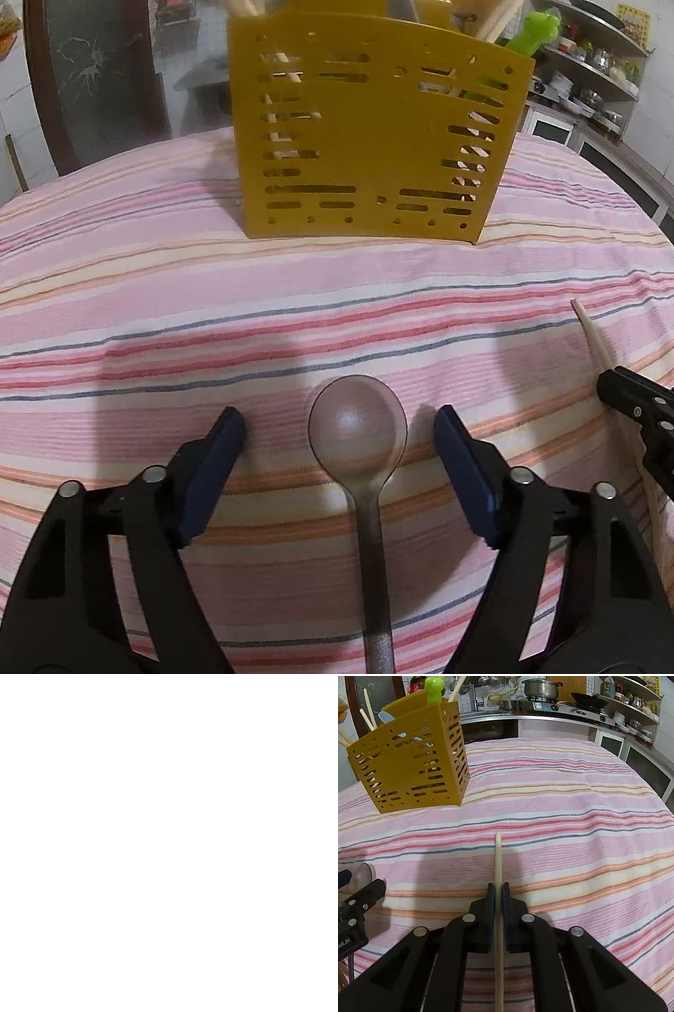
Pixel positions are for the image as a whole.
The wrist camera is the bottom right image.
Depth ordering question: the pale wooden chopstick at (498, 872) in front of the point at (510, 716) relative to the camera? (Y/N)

Y

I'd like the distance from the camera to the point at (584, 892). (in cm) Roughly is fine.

about 12 centimeters

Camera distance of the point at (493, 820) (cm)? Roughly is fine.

about 17 centimeters

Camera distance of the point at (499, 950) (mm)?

about 94 millimeters

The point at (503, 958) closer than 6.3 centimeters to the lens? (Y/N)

N

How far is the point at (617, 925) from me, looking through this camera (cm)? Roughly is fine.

about 9 centimeters

